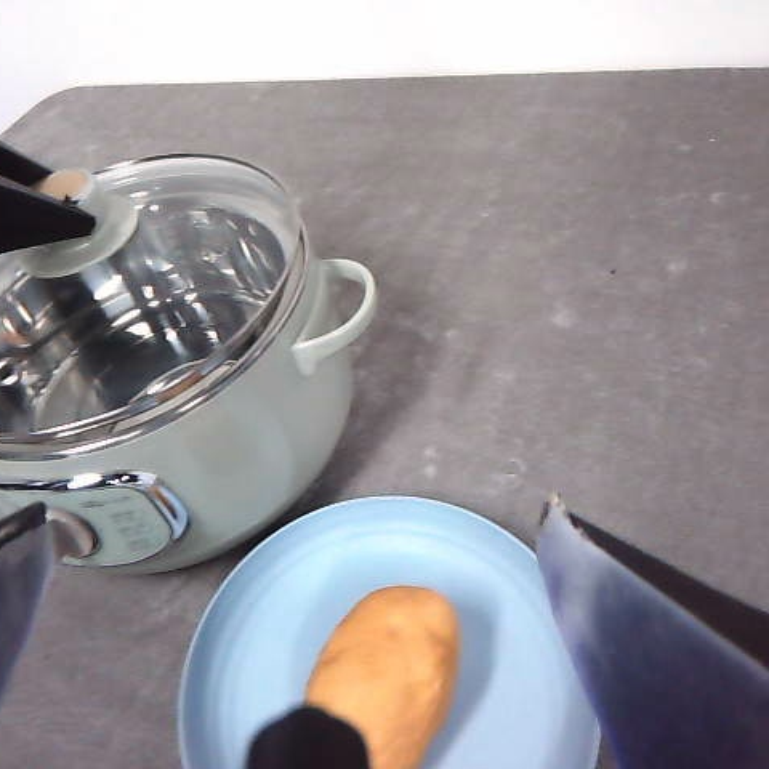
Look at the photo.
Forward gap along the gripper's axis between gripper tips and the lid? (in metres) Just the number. 0.339
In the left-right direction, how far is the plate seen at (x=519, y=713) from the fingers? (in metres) 0.016 right
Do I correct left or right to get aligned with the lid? left
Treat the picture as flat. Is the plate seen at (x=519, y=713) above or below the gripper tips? below
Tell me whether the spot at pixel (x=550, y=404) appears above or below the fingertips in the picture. above
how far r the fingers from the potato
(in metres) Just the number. 0.055
